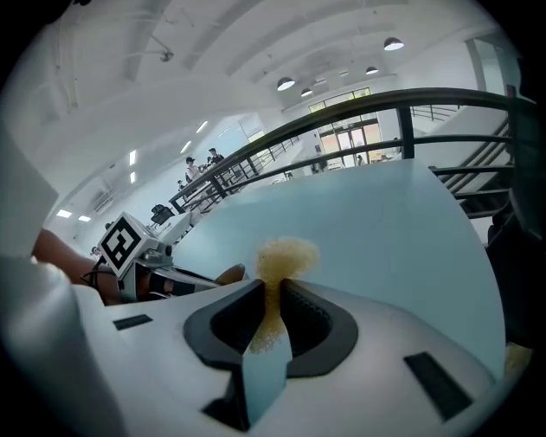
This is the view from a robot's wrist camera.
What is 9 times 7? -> 63
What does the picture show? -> A fisheye view from a gripper holding a soft yellowish item over a light blue table, with a dark railing, a few people and hanging lamps in a bright hall behind.
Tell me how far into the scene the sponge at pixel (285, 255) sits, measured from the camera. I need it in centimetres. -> 10.0
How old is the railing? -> The photo doesn't show how old the railing is, so I can't tell.
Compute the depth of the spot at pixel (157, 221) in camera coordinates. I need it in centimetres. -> 214.3
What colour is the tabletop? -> Pale blue
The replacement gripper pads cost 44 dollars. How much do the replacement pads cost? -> The replacement pads cost 44 dollars.
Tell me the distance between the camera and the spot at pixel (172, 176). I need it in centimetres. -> 437.7
